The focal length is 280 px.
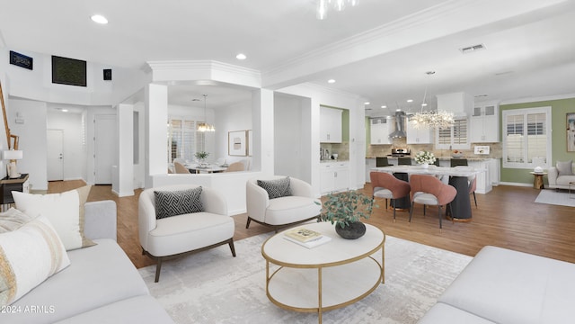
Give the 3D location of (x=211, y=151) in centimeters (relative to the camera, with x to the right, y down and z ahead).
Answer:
(-275, -37, 1013)

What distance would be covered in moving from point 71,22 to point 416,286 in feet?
14.8

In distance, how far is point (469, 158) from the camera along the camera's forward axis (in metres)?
7.98

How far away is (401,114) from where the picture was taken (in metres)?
10.1

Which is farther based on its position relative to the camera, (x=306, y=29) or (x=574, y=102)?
(x=574, y=102)

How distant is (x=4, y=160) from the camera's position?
494 centimetres

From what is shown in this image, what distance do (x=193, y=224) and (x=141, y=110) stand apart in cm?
627

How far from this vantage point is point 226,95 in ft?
25.1

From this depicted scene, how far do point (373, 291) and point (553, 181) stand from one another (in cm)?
782

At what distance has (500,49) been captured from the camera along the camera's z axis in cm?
407

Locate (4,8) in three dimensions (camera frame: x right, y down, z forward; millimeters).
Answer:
(-2910, -1578, 2881)

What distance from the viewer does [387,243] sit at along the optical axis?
11.2 ft

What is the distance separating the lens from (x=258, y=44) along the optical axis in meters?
3.90

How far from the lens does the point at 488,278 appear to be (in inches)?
60.1

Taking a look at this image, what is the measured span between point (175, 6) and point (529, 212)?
633 cm

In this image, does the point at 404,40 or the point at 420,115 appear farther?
the point at 420,115

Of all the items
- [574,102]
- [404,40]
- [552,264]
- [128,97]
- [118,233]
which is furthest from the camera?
[574,102]

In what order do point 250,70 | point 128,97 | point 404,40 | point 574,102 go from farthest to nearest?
1. point 574,102
2. point 128,97
3. point 250,70
4. point 404,40

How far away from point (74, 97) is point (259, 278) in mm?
7852

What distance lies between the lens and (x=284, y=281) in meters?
2.28

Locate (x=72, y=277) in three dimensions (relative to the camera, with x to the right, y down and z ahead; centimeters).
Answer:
(-118, 63, 154)

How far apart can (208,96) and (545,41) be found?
6986 mm

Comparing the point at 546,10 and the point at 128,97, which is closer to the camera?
the point at 546,10
